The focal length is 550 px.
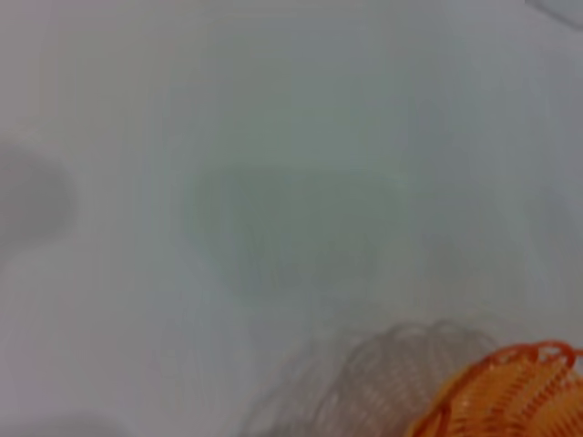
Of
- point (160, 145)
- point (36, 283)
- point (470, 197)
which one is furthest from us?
point (470, 197)

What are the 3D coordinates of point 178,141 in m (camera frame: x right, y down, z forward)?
(-0.040, -0.030, 0.210)

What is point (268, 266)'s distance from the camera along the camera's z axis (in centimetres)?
22.0

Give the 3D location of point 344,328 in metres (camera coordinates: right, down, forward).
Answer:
(0.025, 0.046, 0.237)

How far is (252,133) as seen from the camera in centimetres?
23.3

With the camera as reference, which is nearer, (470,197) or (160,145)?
(160,145)

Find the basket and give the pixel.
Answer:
[510,395]

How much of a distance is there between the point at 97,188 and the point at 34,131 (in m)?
0.026

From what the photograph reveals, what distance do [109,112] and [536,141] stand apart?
1.019 ft

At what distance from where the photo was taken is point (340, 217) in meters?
0.253

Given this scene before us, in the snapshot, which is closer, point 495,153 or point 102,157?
point 102,157

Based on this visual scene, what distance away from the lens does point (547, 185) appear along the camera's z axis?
38.5cm

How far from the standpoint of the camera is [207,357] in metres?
0.193

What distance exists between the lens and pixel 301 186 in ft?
0.797

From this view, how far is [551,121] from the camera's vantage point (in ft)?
1.363

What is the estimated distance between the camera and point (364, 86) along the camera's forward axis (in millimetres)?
289

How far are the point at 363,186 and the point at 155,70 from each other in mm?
111

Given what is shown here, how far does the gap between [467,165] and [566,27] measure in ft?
0.787
